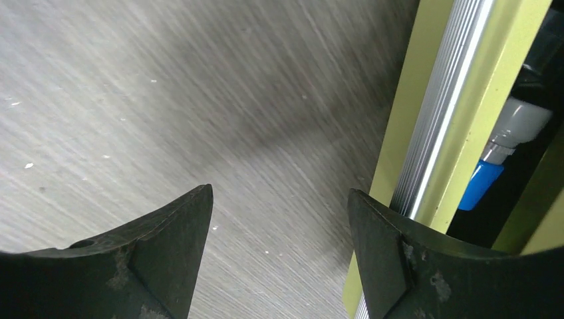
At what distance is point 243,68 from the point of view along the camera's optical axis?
147mm

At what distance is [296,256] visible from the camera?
220 mm

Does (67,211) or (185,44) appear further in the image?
(67,211)

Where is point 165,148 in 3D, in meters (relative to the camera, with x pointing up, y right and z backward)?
(0.007, -0.065, -0.158)

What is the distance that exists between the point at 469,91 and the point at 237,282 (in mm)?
195

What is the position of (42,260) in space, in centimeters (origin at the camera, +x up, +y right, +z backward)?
(-1.6, -3.8, -4.5)

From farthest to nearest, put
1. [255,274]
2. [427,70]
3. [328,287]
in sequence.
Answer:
1. [328,287]
2. [255,274]
3. [427,70]

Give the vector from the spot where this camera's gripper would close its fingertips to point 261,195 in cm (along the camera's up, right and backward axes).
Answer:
(-0.6, -1.1, -3.7)

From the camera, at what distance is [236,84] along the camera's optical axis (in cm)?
15.0

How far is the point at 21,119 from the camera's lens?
0.14 metres

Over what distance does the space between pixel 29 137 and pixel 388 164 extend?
0.18 m

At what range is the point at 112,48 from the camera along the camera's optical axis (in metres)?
0.13

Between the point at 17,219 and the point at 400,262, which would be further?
the point at 17,219

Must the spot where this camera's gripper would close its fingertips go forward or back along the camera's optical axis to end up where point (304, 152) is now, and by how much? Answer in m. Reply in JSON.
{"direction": "forward", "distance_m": 0.029}

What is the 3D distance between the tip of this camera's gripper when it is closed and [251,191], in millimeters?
38

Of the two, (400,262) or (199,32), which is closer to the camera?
(400,262)

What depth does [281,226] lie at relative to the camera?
202 mm

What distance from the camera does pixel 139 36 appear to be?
130 millimetres

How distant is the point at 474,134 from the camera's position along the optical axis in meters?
0.10

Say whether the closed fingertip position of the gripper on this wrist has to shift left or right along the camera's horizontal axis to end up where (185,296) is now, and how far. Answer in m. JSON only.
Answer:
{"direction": "left", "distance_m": 0.035}

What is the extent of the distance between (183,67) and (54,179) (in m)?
0.09

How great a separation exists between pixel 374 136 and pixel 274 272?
12.8cm

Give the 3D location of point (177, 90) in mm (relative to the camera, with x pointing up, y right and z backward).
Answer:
(35, -54, -145)

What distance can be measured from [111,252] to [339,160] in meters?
0.14

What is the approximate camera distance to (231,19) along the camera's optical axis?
13.6 cm

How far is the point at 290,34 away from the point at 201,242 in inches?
4.36

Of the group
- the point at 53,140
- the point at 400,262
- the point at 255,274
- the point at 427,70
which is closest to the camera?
the point at 400,262
